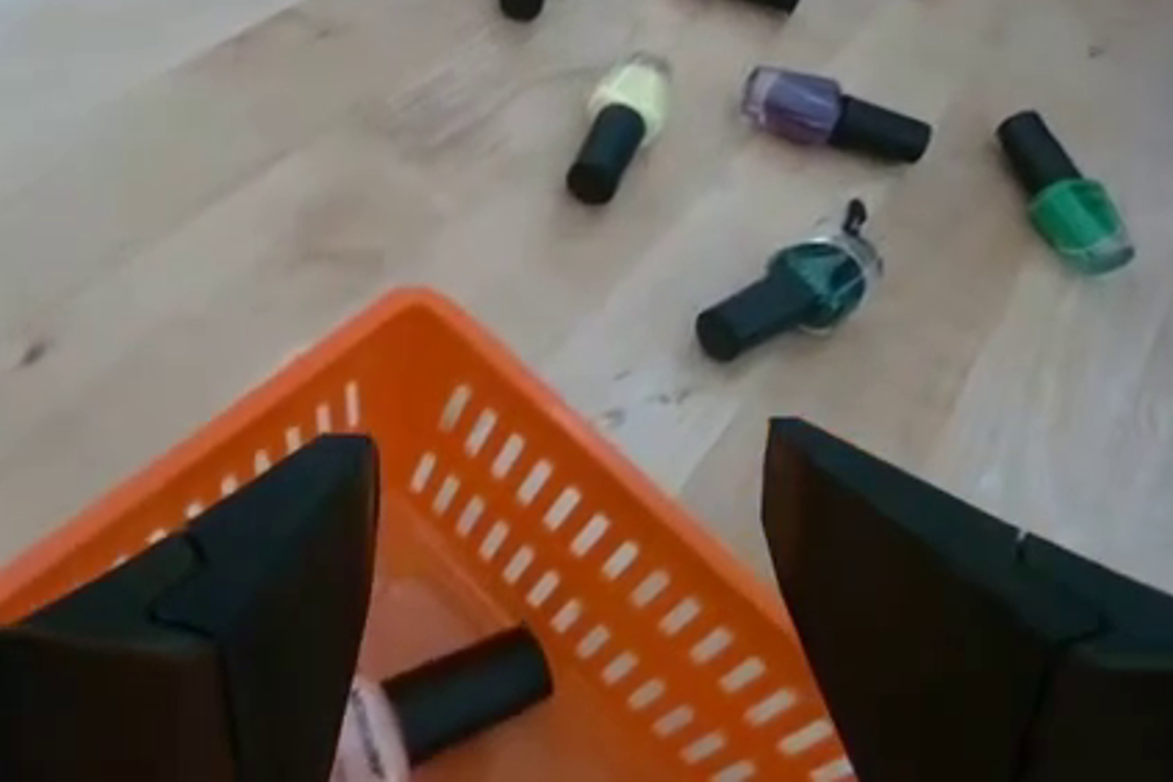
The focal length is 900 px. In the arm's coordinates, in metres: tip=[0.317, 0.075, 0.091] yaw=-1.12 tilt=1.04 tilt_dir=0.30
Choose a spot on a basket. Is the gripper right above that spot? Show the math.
Basket: pixel (536, 536)
Where the gripper would land: (430, 656)
Gap right in the picture ~ 0.017 m
Gap up in the picture ~ 0.019 m
Picture right, in the arm's axes = (cos(yaw), sin(yaw)) = (cos(-1.12), sin(-1.12)) = (0.436, -0.900)
Picture up, in the arm's axes = (-sin(yaw), cos(yaw)) = (0.900, 0.436)
Move = gap right * picture right + gap up * picture up = 0.017 * (0.436, -0.900) + 0.019 * (0.900, 0.436) = (0.025, -0.007) m
Goal = tip + move = (0.317, 0.075) + (0.025, -0.007) = (0.342, 0.068) m
Distance to move = sqrt(0.025**2 + (-0.007)**2) = 0.026 m
Lined up (within 0.02 m)? 0.026 >= 0.02, so no
